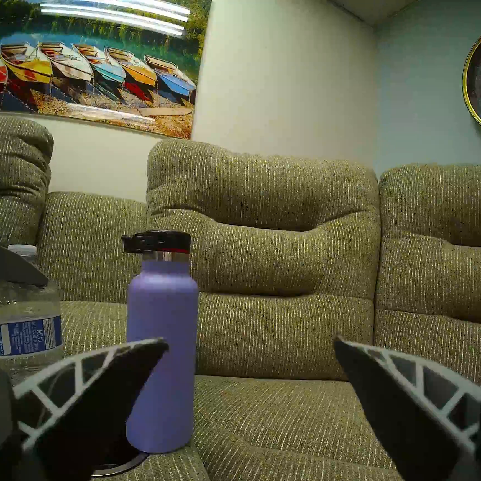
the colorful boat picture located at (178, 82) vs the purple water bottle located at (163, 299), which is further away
colorful boat picture
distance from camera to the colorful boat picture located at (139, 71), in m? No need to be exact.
1.02
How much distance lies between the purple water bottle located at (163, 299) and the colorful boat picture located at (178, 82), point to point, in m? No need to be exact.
1.22
